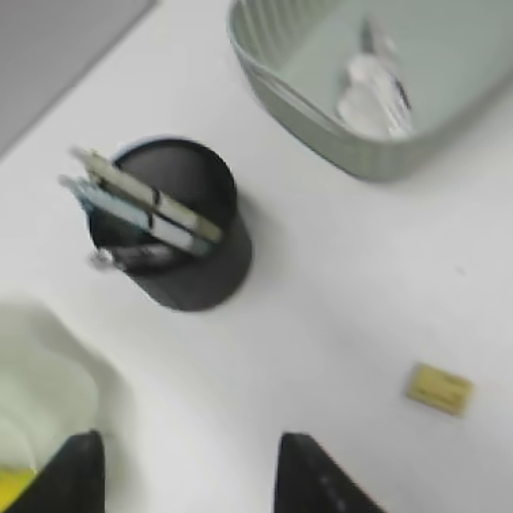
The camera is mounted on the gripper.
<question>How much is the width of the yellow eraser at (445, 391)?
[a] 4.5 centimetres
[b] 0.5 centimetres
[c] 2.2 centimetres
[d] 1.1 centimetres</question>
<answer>c</answer>
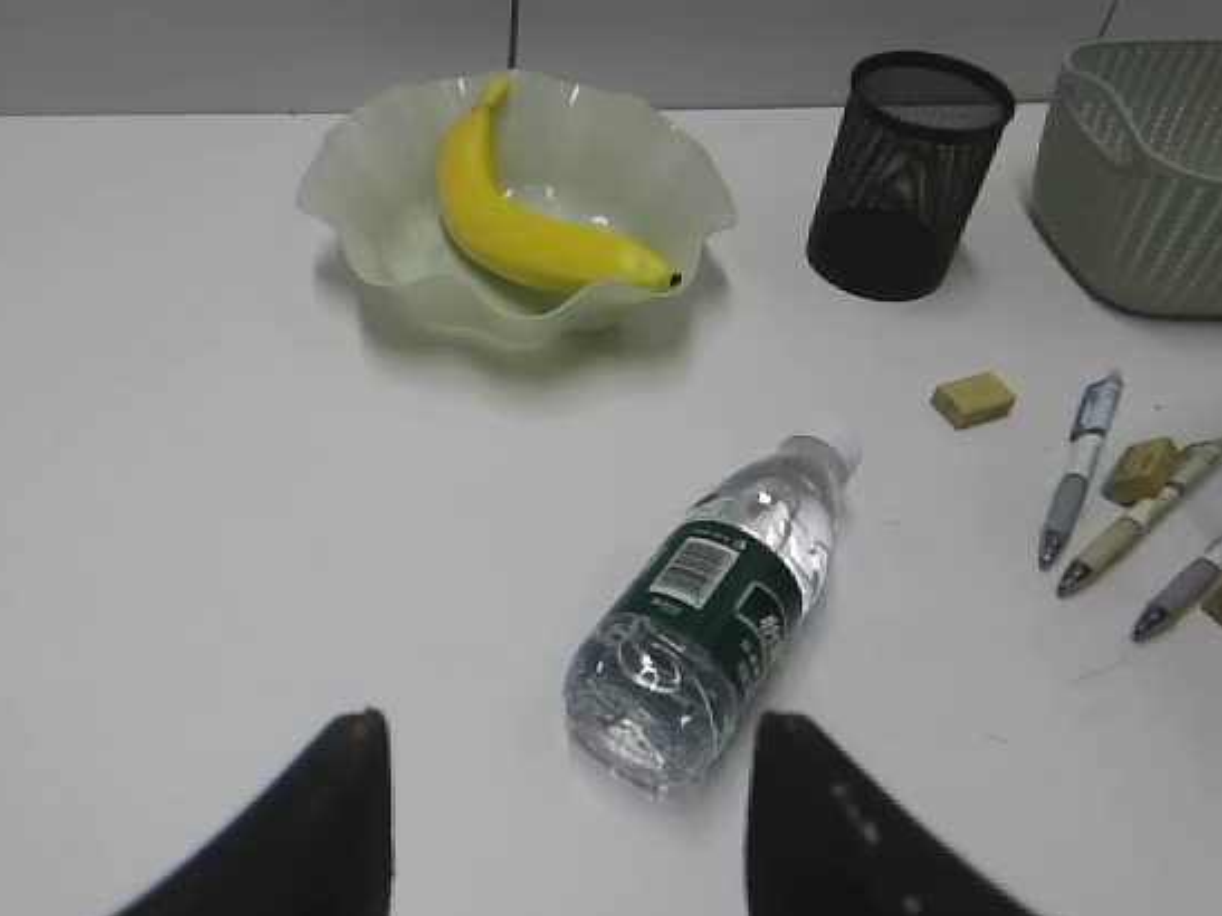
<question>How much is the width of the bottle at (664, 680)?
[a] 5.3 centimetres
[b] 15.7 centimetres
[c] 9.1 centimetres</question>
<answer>a</answer>
